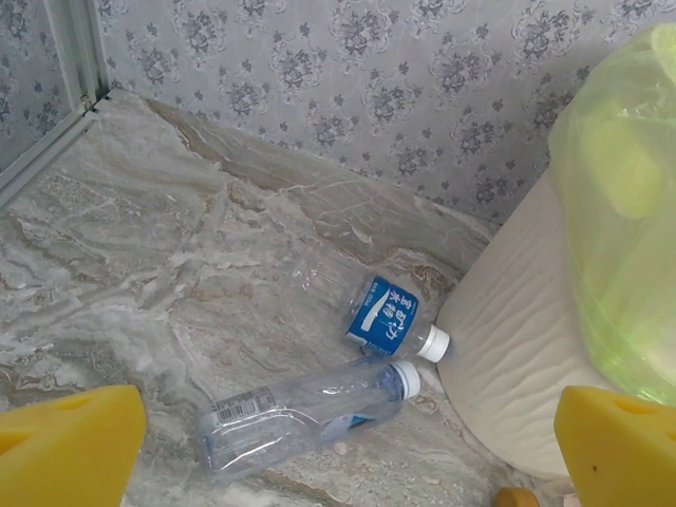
1. In millimetres, what are the coordinates of the blue label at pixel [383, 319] in a camera-aligned frame (x right, y down, z forward) whose origin is the gripper's fingertip point?
34, 22, 268
2. If the gripper's fingertips are the origin and the axes are the camera's (x right, y down, z forward), what are the bottle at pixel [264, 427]'s coordinates in millimetres?
-56, 86, 197
